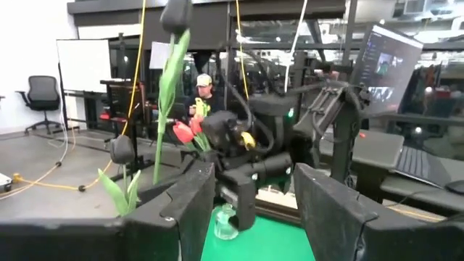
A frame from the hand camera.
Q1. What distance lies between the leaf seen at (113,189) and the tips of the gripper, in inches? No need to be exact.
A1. 12 inches

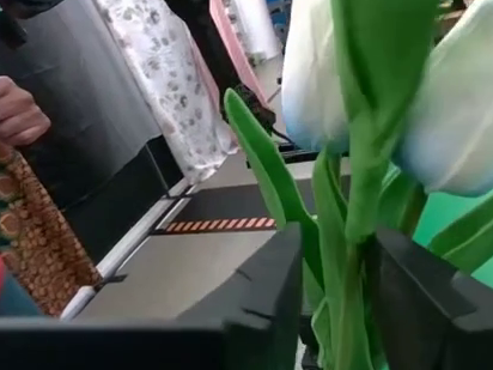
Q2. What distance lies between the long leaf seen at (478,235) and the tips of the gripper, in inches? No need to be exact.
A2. 2 inches

